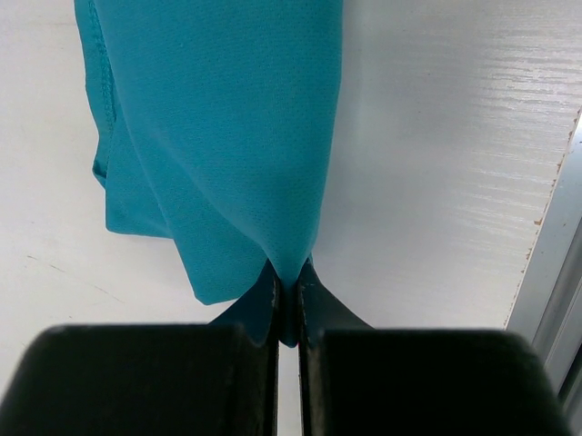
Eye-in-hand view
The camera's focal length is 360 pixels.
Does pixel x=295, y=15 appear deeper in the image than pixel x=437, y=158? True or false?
False

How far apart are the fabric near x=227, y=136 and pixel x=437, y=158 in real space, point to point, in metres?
Approx. 0.083 m

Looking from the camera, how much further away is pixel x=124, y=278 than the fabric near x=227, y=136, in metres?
Approx. 0.111 m

